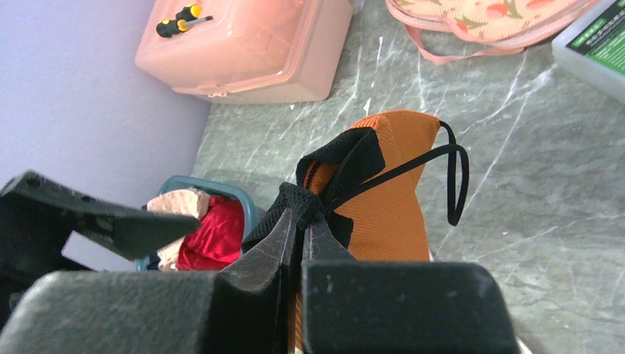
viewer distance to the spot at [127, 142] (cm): 72
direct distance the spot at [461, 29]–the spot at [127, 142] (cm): 70
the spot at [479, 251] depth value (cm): 35
